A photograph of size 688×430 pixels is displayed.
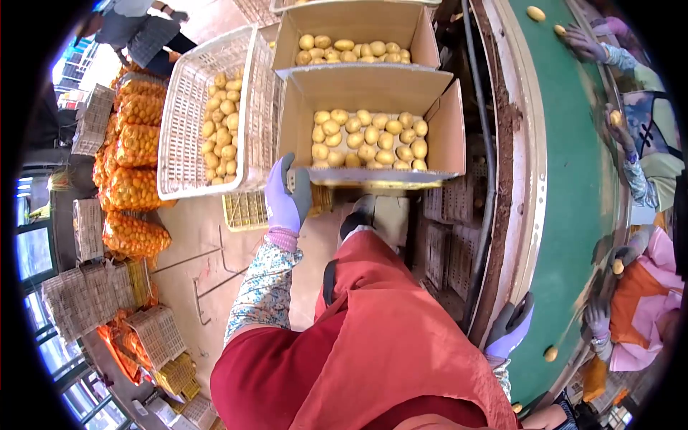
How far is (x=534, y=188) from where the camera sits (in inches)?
11.25

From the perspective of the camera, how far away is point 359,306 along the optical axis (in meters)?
0.261

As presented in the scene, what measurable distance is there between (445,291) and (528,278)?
2.586 feet

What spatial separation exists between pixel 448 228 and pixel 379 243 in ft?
1.804

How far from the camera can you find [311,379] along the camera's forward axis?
0.515ft

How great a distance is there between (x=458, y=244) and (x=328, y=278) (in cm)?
71.8

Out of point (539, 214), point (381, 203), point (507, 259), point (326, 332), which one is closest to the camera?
point (326, 332)

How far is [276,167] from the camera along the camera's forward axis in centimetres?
34.4

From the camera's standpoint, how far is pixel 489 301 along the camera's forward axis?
17.43 inches

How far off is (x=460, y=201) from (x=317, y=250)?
885mm

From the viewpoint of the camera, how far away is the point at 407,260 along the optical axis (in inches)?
53.27

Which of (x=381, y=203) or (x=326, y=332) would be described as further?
(x=381, y=203)

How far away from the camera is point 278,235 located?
33.3cm

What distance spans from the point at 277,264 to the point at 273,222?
71mm

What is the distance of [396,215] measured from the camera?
1230 mm

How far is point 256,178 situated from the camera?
55.7 cm

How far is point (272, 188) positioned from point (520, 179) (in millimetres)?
487

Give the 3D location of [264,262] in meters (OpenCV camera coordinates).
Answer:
(-0.139, 0.058, 0.314)

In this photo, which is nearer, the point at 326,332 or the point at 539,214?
the point at 326,332

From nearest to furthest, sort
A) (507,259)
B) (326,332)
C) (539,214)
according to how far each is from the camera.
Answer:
(326,332)
(539,214)
(507,259)

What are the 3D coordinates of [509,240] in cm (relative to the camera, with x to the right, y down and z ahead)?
(35.1, 3.6, 40.7)

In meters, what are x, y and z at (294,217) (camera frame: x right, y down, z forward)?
(-0.095, -0.010, 0.336)
